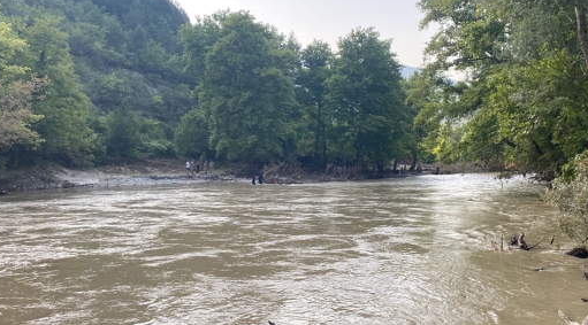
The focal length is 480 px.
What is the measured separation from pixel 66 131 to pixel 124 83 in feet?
98.7

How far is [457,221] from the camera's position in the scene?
56.3 ft

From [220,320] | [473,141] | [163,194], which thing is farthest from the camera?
[163,194]

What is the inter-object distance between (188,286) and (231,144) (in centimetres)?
4021

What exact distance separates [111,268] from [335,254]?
5.23m

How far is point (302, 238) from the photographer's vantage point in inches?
557

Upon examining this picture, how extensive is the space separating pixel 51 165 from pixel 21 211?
20477 mm

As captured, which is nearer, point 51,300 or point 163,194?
point 51,300

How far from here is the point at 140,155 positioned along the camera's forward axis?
167 feet

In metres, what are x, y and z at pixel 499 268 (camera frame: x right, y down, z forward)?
(4.33, 2.22, 9.97)

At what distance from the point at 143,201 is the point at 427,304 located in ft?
67.5

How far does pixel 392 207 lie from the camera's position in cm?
2235

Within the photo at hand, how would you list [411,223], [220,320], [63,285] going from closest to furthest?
[220,320]
[63,285]
[411,223]

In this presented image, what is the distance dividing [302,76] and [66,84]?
2511cm

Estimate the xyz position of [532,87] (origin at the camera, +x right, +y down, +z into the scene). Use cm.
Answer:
(749, -235, 1504)

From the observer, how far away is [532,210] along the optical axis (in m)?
19.7

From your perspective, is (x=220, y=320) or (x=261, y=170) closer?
(x=220, y=320)

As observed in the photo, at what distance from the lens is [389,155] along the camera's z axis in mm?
50725

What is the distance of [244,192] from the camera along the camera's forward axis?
31.7 metres

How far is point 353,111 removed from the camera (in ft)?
166

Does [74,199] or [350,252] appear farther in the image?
[74,199]

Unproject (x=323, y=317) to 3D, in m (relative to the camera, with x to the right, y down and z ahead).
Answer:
(0.45, 2.33, 7.15)

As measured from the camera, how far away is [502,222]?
16683mm
